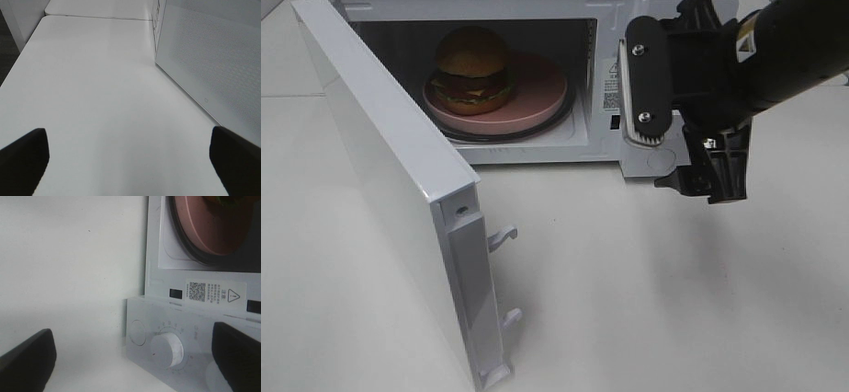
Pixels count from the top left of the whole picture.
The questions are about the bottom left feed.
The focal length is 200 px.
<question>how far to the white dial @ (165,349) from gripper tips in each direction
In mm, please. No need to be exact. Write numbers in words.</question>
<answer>right: forty millimetres; down: seventy-one millimetres; forward: eighty-two millimetres</answer>
